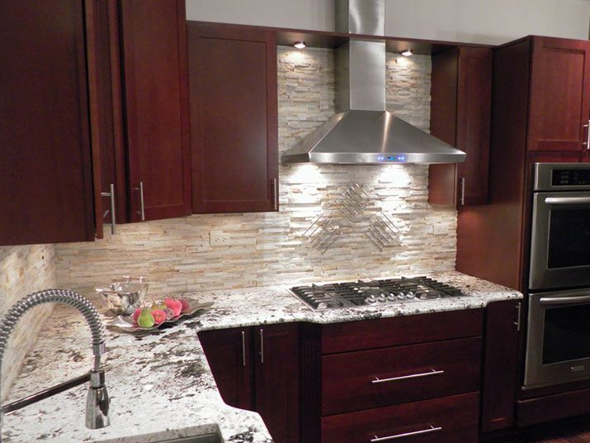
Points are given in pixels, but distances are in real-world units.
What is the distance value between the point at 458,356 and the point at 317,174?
131 cm

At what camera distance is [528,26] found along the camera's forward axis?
3.14 m

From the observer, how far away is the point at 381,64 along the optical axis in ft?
8.75

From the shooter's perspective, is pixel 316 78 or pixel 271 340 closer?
pixel 271 340

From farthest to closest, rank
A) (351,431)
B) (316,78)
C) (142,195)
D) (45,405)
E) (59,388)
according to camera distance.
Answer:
(316,78) > (351,431) > (142,195) > (45,405) > (59,388)

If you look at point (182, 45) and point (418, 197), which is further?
point (418, 197)

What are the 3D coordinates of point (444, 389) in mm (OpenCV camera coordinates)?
(811, 911, 2513)

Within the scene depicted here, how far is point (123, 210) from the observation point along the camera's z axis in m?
1.94

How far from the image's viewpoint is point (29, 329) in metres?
1.85

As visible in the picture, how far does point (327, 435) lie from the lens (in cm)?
233

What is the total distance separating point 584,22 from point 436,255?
1.93 meters

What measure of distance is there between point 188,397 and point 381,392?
1.28m

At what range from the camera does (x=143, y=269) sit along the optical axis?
264cm

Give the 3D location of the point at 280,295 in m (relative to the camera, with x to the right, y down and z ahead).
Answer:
(-0.08, 0.42, 2.66)

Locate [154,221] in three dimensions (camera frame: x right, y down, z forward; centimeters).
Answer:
(-79, 0, 265)

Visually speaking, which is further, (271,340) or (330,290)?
(330,290)

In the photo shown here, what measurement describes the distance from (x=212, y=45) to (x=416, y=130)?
1.18 m

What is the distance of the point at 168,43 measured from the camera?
2170 mm

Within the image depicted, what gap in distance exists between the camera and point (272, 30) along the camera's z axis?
2.47 meters

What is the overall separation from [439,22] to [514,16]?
0.56 meters

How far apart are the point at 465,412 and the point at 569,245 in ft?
3.73

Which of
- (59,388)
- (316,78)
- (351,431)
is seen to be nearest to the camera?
(59,388)

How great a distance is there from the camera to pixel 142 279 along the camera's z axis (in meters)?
2.46
